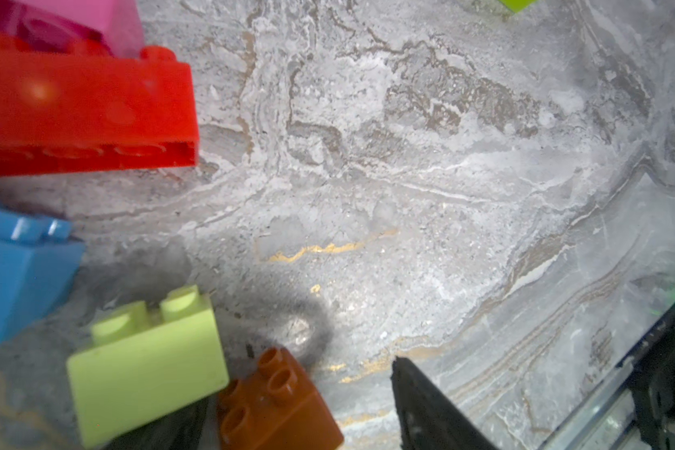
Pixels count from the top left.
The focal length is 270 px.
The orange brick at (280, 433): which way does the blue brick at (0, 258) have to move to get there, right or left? right
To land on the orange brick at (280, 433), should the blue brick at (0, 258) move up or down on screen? down
